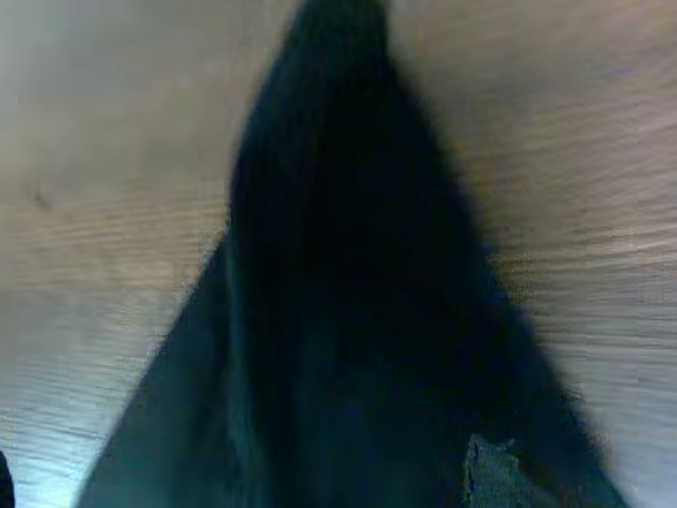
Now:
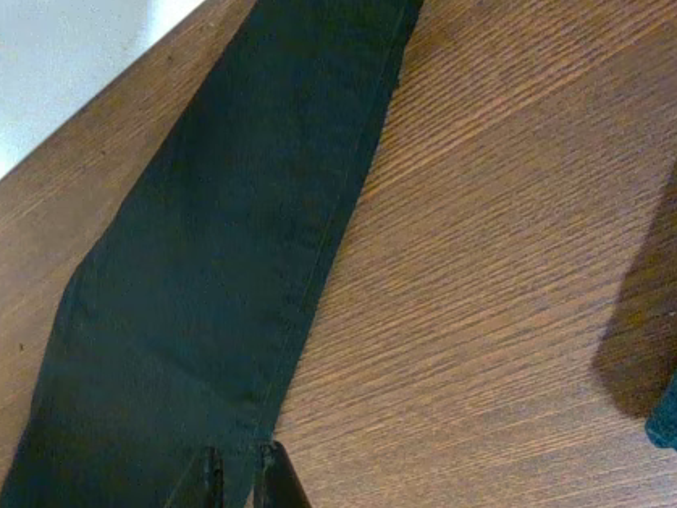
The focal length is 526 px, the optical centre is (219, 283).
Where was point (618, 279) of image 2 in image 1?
out of view
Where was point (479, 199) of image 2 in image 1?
out of view
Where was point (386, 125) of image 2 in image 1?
out of view
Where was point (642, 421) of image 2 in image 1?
out of view
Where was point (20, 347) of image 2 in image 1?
[39, 202]
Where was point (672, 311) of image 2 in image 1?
out of view
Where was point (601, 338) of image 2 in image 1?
out of view
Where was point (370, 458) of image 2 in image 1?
out of view
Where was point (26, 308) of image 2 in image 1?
[72, 135]
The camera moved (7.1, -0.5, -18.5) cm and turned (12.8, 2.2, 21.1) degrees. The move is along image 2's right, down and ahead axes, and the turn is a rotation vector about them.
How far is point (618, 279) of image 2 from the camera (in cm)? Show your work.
In image 1: out of view, so can't triangulate
Depth by eye ≈ 21.5 cm
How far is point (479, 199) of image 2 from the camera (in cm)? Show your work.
In image 1: out of view, so can't triangulate
Depth by eye ≈ 23.8 cm
